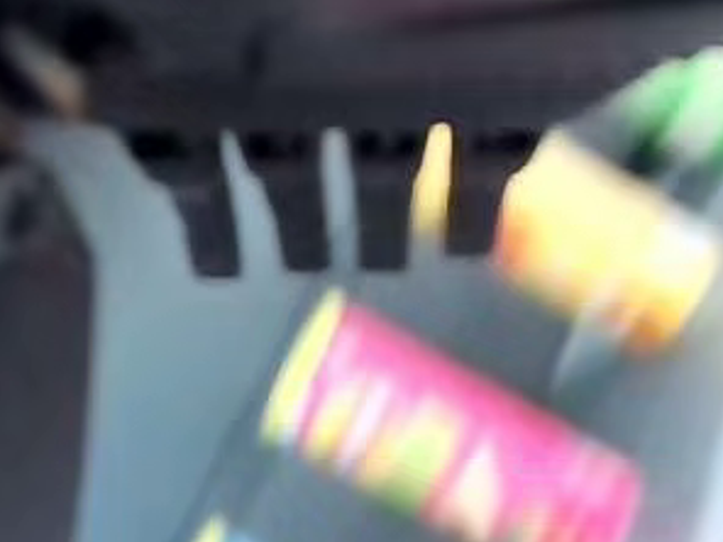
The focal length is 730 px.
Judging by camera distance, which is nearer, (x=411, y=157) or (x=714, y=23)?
(x=714, y=23)

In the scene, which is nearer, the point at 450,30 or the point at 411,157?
the point at 450,30

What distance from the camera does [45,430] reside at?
88 mm

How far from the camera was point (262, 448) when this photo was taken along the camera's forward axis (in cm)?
49.3

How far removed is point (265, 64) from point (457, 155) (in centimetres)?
4.2

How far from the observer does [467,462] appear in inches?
14.22

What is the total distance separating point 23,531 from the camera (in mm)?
89

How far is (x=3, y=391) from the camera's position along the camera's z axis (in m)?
0.079

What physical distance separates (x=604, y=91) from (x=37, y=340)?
64mm

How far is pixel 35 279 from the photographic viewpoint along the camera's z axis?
80mm

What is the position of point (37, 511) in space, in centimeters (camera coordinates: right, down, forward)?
(-4.0, 3.0, 9.1)

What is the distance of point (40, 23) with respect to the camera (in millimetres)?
56

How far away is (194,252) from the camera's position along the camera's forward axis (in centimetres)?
14.2

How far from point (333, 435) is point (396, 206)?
0.271 m

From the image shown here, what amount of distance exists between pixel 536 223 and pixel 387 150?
13.54 inches

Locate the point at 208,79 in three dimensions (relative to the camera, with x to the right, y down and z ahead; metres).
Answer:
(-0.013, -0.016, 0.063)

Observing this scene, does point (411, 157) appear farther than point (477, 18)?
Yes
